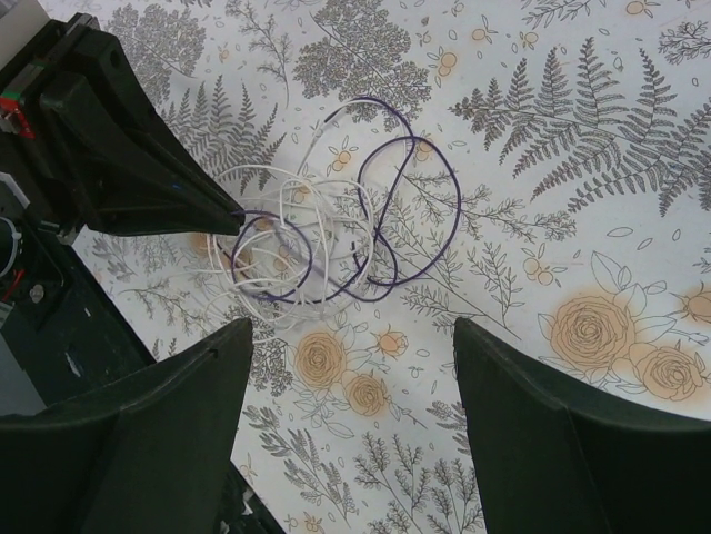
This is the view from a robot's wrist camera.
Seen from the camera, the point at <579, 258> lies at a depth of 247mm.
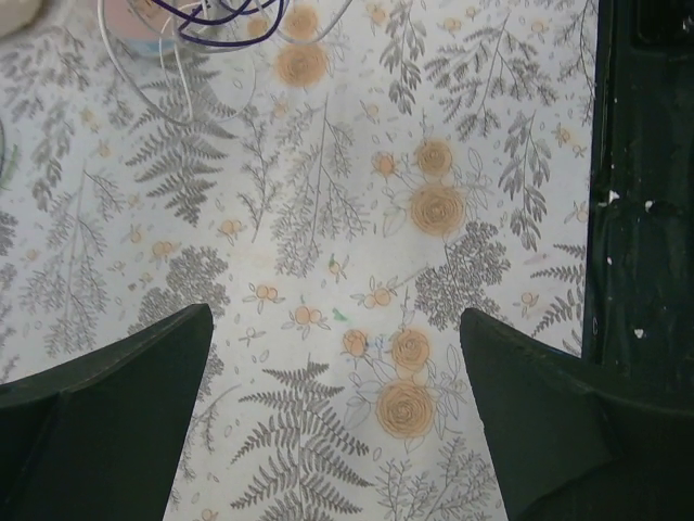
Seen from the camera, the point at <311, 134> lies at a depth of 348mm.
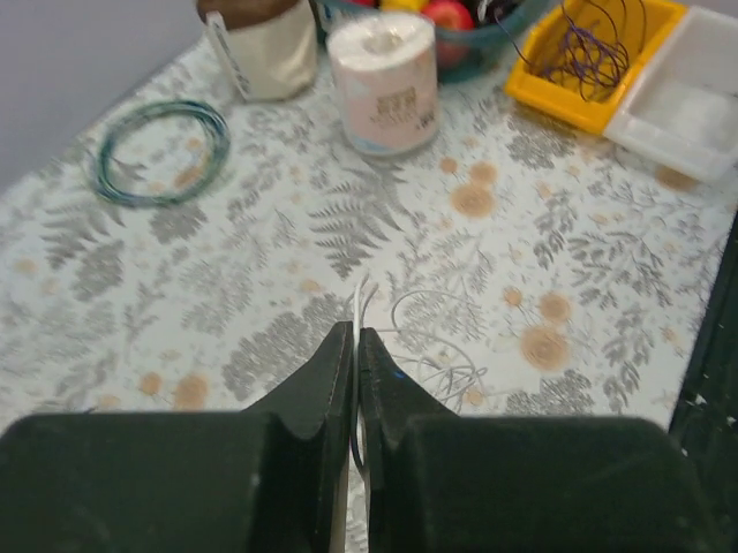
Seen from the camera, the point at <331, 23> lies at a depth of 565mm.
